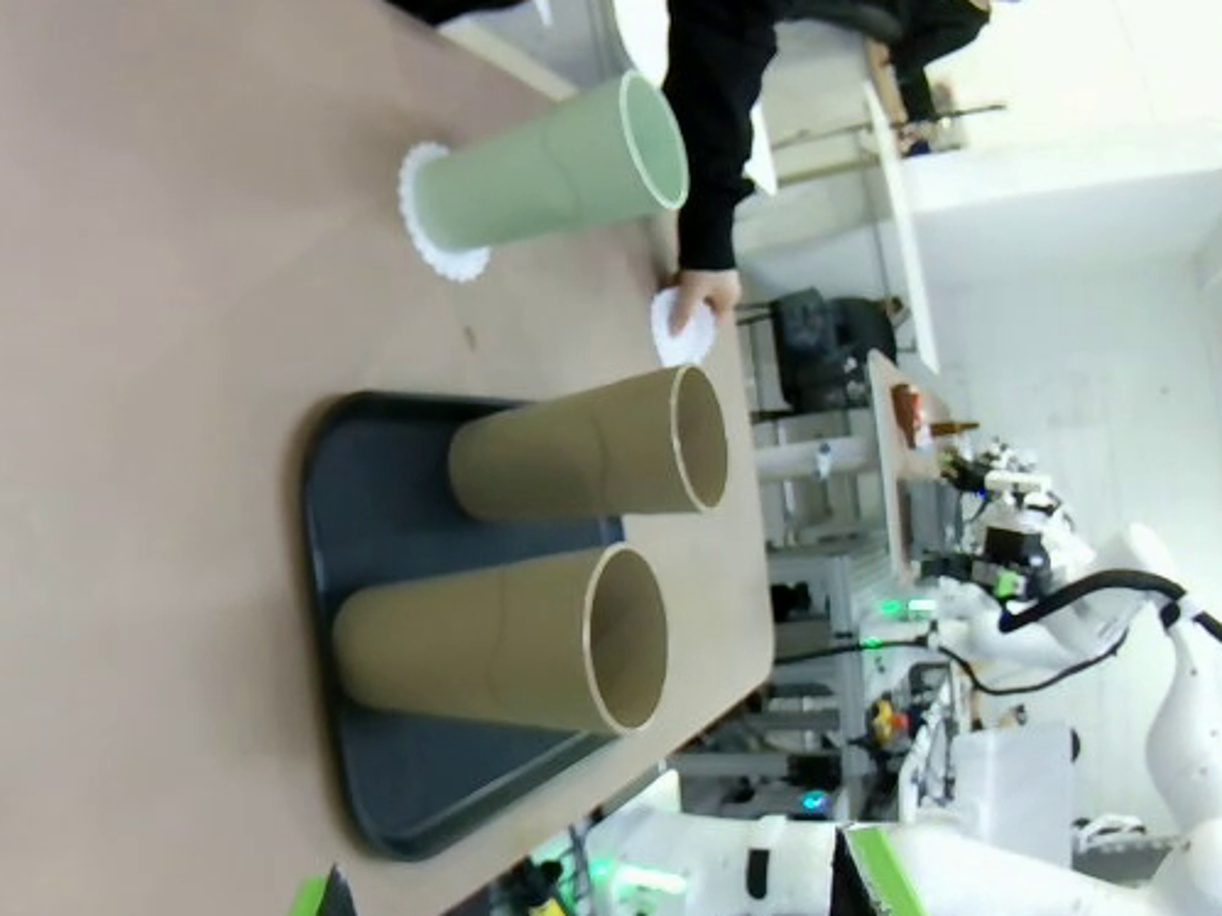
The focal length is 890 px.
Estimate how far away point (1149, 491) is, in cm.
389.4
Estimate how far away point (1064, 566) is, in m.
0.937
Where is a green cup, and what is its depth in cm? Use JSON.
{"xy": [601, 160], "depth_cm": 46.9}
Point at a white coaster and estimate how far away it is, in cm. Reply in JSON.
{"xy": [459, 265], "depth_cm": 57.9}
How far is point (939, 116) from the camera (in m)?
3.571
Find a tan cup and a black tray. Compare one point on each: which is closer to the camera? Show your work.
Tan cup: pixel (552, 642), depth: about 36.5 cm
Black tray: pixel (427, 780), depth: about 50.5 cm
Compare the depths: 36.5 < 50.5
Closer: tan cup
